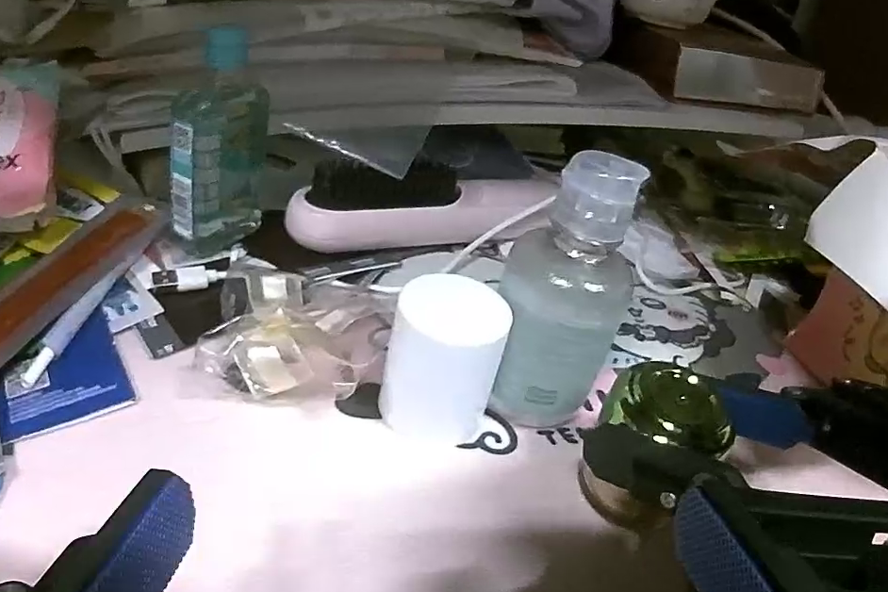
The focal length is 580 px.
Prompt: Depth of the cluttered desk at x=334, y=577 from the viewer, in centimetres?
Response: Close to 16.0 centimetres.

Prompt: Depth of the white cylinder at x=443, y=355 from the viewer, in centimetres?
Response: Close to 18.5 centimetres.

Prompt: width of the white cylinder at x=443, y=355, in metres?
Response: It measures about 0.038 metres.

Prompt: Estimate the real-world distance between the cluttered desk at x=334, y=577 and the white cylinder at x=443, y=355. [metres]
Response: Looks like 0.078 metres.

